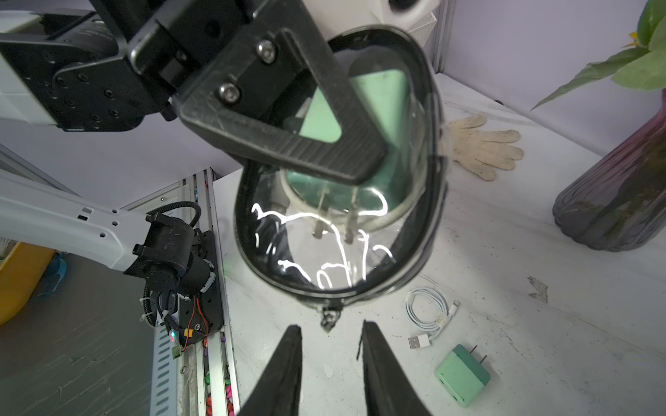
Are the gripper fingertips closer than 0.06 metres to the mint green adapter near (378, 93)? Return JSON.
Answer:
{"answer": false}
